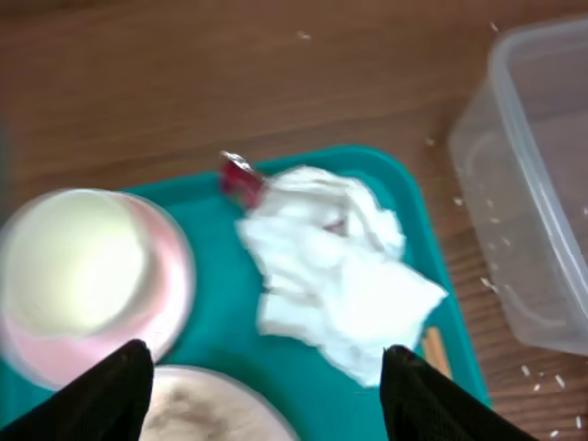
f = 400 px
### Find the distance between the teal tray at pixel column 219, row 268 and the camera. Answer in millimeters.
283 millimeters

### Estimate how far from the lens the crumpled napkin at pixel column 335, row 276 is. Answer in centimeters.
25.2 centimeters

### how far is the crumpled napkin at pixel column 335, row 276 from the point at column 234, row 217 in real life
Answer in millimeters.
90 millimeters

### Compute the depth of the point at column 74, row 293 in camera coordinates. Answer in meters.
0.194 meters

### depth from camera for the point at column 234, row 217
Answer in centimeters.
29.4 centimeters

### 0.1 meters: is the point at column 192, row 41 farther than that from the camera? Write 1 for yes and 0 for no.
1

